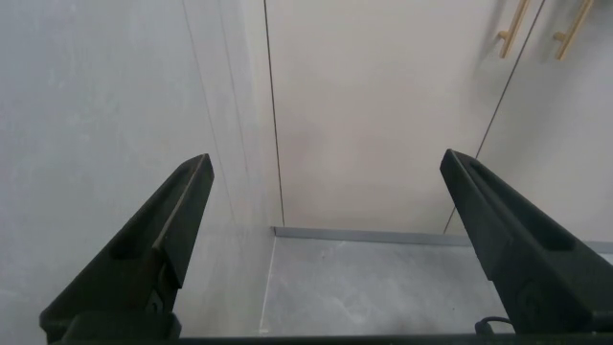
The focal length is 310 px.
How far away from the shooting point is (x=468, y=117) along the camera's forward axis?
0.616 meters

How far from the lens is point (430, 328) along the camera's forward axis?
73.2 centimetres

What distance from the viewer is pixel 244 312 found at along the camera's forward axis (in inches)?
23.41

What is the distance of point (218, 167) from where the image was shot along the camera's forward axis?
0.434 metres

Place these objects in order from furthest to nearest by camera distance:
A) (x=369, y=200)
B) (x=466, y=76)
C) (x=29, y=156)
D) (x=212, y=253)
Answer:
(x=369, y=200) → (x=466, y=76) → (x=212, y=253) → (x=29, y=156)

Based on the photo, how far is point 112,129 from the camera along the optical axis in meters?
0.221

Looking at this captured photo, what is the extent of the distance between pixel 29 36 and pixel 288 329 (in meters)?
0.724

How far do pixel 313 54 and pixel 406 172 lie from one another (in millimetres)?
345

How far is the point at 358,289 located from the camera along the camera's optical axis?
0.802 metres

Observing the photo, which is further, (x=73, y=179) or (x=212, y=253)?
(x=212, y=253)

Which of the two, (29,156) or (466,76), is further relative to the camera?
(466,76)

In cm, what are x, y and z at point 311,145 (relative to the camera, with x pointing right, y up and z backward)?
(1.5, 6.7, -67.8)

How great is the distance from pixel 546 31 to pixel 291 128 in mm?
469

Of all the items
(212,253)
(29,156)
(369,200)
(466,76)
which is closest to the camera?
(29,156)

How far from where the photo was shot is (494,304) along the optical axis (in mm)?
773

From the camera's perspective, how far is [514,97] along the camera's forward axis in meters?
0.581

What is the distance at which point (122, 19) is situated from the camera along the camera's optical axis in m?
0.227

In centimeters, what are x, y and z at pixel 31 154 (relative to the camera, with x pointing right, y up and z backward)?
(-14.3, 1.1, -16.1)

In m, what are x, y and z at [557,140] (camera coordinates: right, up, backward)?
(0.525, 0.073, -0.637)

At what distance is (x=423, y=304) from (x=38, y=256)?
2.618 feet

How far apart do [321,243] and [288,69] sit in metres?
0.518

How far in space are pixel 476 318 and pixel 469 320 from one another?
18mm

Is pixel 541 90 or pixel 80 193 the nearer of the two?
pixel 80 193
